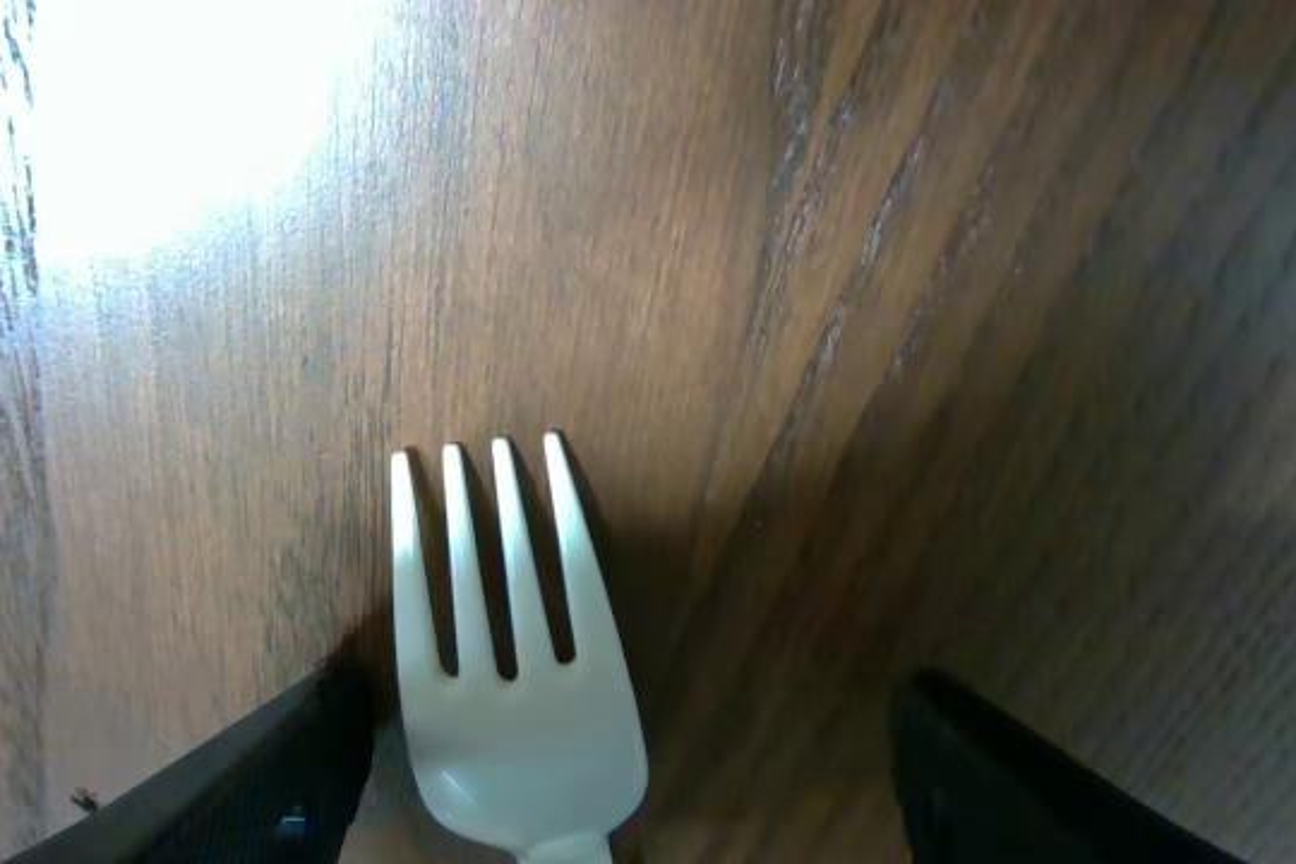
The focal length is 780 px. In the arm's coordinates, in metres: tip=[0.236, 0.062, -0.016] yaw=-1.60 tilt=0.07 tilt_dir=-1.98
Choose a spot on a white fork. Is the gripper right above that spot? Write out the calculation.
White fork: pixel (529, 759)
Spot straight below the gripper: (609, 710)
Gap right in the image ≈ -0.010 m
Gap up in the image ≈ 0.000 m
Image right, in the arm's axes = (cos(yaw), sin(yaw)) = (cos(-1.60), sin(-1.60)) = (-0.029, -1.000)
Image up, in the arm's axes = (-sin(yaw), cos(yaw)) = (1.000, -0.029)
Move = gap right · image right + gap up · image up = -0.010 · (-0.029, -1.000) + 0.000 · (1.000, -0.029) = (0.000, 0.010) m
New position = tip + move = (0.236, 0.062) + (0.000, 0.010) = (0.236, 0.072) m
Distance to move = √(0.000² + 0.010²) = 0.010 m
Lined up (within 0.02 m)? 0.010 < 0.02, so yes
